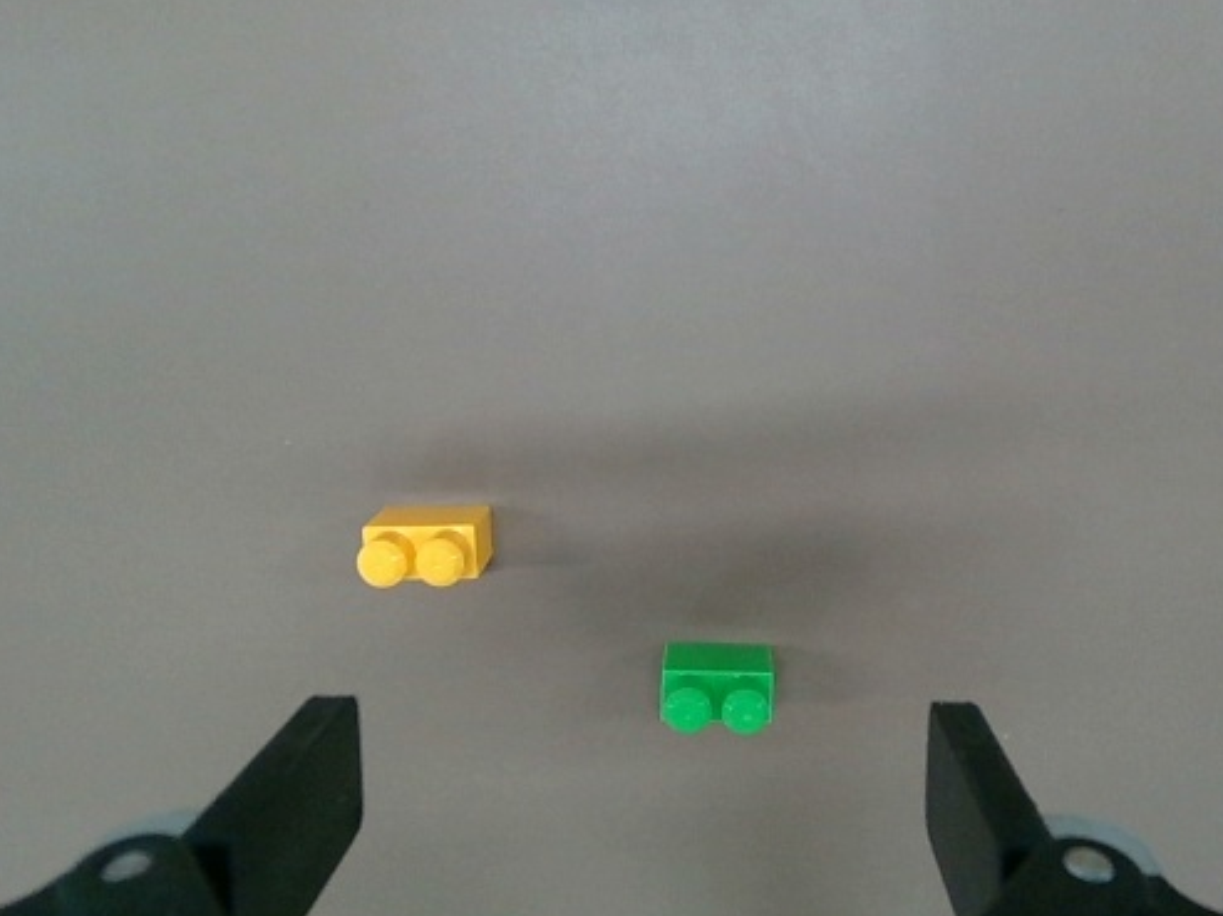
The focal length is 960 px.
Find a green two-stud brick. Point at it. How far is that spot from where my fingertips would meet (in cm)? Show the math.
Where the fingertips would meet: pixel (649, 722), depth ≈ 16.4 cm
Green two-stud brick: pixel (715, 681), depth ≈ 53.3 cm
Ahead = object depth − fingertip depth = 53.3 − 16.4 = 36.9 cm
Right of the fingertips ≈ 1.4 cm
Down from the fingertips ≈ 11.7 cm
Total distance = √(ahead² + right² + down²) = √(36.9² + 1.4² + 11.7²) = 38.7 cm
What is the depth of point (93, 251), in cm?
54.0
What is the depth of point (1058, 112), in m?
0.53
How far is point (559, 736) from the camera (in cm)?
58.3
